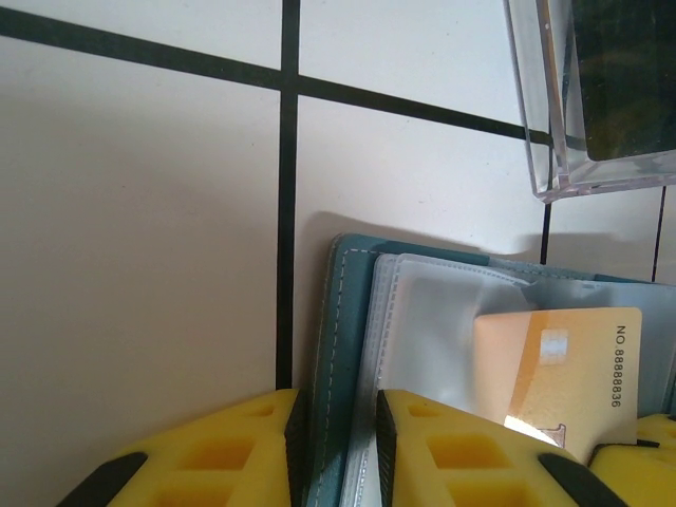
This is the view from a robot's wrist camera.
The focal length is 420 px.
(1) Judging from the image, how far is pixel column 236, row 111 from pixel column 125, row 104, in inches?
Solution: 0.8 inches
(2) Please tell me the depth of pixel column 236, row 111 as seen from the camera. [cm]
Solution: 7.9 centimeters
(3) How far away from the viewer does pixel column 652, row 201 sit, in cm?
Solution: 19.0 centimeters
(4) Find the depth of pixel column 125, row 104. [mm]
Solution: 68 millimeters
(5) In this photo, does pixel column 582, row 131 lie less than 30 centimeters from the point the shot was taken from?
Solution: yes
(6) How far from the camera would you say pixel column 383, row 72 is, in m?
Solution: 0.097 meters
